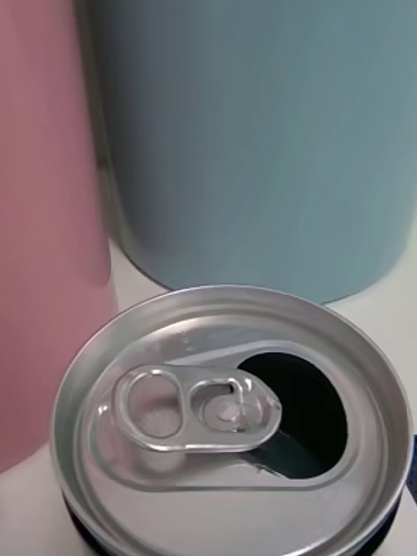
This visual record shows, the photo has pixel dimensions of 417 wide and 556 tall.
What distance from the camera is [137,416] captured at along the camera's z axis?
0.083 m

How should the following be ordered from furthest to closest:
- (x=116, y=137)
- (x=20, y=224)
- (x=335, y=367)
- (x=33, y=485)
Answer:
(x=116, y=137) → (x=33, y=485) → (x=20, y=224) → (x=335, y=367)

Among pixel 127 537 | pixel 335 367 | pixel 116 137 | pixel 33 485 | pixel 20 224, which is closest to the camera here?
pixel 127 537

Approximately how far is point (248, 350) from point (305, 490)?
0.026m

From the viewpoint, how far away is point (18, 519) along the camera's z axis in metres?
0.178

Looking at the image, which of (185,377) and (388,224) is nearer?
(185,377)

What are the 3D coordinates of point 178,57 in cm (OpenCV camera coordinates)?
(-1.0, -7.1, 18.4)

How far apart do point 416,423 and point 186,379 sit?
0.143 m

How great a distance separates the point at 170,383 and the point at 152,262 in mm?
173

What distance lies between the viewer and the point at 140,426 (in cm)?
8.1

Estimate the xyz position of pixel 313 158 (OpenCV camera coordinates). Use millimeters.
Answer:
(37, -42, 202)

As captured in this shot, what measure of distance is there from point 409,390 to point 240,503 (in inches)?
6.26

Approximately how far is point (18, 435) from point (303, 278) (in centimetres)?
12.8

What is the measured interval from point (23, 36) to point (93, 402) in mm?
93

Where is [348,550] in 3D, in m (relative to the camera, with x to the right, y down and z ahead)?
(0.017, 0.033, 0.068)

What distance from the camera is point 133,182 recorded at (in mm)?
232

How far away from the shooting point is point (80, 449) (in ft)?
0.262

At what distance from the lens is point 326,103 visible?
0.190 meters

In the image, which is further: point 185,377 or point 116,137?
point 116,137

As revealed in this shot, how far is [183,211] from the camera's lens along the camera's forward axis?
0.225m

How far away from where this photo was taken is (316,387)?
89 millimetres

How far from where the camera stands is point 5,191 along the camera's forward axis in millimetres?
144

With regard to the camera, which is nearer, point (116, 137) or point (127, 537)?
point (127, 537)
